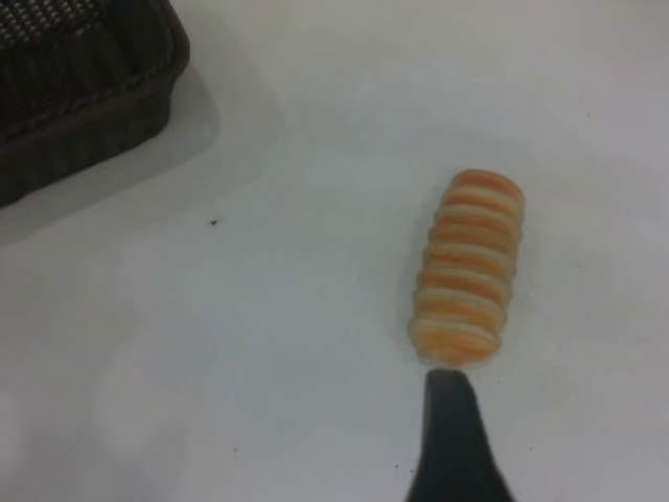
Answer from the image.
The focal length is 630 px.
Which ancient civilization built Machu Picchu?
Machu Picchu was built by the Inca.
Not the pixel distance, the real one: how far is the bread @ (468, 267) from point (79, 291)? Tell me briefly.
28.6 centimeters
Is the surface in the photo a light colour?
Yes, the surface is whitish.
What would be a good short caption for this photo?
Toy bread roll on a white surface
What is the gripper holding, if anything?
Nothing that can be seen
